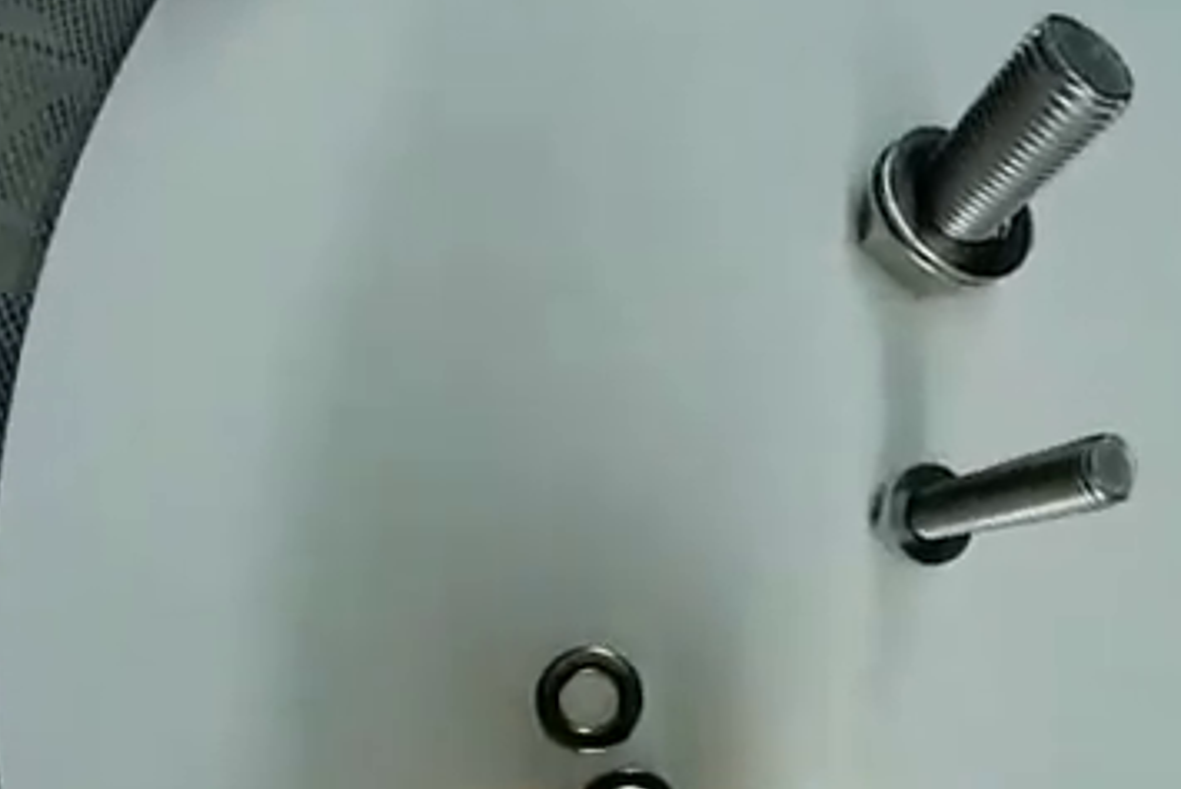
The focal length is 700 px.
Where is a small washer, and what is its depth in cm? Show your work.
Position in the image: (600, 664)
Endpoints: (537, 699), (643, 699)
Span in pixels = 643 − 537 = 106 px
Actual span ≈ 1.9 cm
Distance = focal length × actual span ÷ span in pixels = 700 × 1.9 ÷ 106 = 12.5 cm
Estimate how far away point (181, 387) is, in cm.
13.3
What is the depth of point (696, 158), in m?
0.138
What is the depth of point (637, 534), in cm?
12.9
